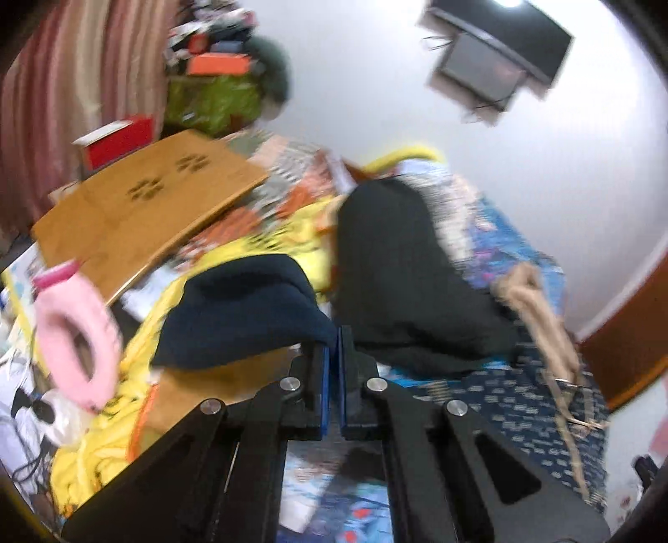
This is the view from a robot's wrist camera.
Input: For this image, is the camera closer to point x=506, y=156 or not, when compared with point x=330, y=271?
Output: no
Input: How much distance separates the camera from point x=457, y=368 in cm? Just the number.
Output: 29.5
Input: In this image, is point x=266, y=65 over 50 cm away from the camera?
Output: yes
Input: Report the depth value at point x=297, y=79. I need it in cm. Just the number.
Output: 113.7
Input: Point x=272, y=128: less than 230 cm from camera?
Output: yes
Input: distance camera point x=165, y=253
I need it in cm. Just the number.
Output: 36.2
